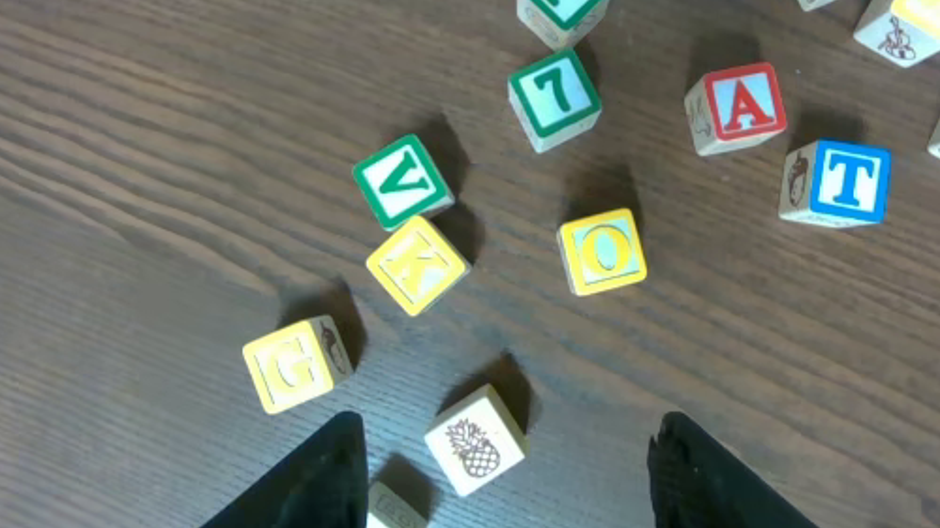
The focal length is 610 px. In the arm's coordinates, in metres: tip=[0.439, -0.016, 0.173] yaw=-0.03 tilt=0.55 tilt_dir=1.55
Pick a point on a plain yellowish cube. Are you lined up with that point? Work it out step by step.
Plain yellowish cube: at (297, 359)
Going straight down, the gripper lands at: (502, 345)
Offset right in the image ≈ -0.082 m
Offset up in the image ≈ -0.004 m
Image right, in the arm's axes = (cos(yaw), sin(yaw)) = (cos(-0.03), sin(-0.03)) = (1.000, -0.030)
Image up, in the arm's axes = (-sin(yaw), cos(yaw)) = (0.030, 1.000)
Move = offset right × image right + offset up × image up = -0.082 × (1.000, -0.030) + (-0.004) × (0.030, 1.000) = (-0.082, -0.002) m
New position = tip + move = (0.439, -0.016) + (-0.082, -0.002) = (0.357, -0.018) m
Length of the move = √((-0.082)² + (-0.002)²) = 0.082 m
Lined up (within 0.02 m)? 0.082 ≥ 0.02, so no
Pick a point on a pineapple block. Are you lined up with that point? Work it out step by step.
Pineapple block: at (476, 444)
Going straight down, the gripper lands at: (502, 345)
Offset right in the image ≈ -0.009 m
Offset up in the image ≈ -0.036 m
Image right, in the arm's axes = (cos(yaw), sin(yaw)) = (cos(-0.03), sin(-0.03)) = (1.000, -0.030)
Image up, in the arm's axes = (-sin(yaw), cos(yaw)) = (0.030, 1.000)
Move = offset right × image right + offset up × image up = -0.009 × (1.000, -0.030) + (-0.036) × (0.030, 1.000) = (-0.010, -0.036) m
New position = tip + move = (0.439, -0.016) + (-0.010, -0.036) = (0.429, -0.052) m
Length of the move = √((-0.010)² + (-0.036)²) = 0.037 m
Lined up (within 0.02 m)? 0.037 ≥ 0.02, so no
